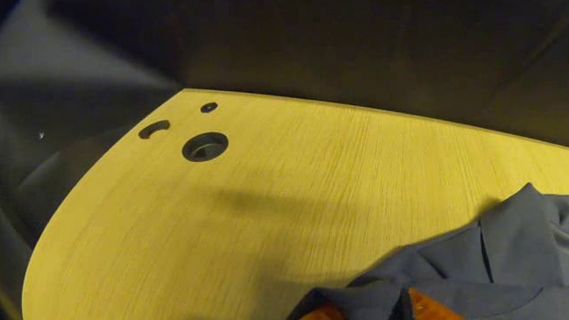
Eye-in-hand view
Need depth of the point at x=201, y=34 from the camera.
297 millimetres
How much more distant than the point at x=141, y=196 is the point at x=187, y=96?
159 millimetres
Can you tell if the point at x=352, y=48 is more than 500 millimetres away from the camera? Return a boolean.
False
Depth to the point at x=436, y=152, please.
261 millimetres
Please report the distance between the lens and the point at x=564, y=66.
162 millimetres
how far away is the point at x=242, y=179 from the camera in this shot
253 millimetres
